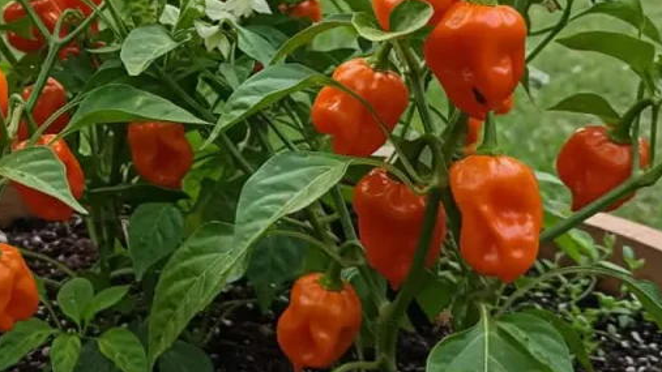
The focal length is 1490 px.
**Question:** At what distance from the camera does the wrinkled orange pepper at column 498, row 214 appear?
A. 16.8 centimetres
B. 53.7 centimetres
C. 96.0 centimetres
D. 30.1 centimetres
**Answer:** B

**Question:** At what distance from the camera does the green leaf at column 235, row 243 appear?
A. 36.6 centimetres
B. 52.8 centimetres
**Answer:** B

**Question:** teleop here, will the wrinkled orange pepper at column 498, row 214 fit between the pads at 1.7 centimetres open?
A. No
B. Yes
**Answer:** A

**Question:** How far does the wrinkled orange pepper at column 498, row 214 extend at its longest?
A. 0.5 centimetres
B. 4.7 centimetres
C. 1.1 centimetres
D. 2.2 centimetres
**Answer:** B

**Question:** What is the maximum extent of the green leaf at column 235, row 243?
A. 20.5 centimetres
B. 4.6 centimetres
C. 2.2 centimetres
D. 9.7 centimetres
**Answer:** D

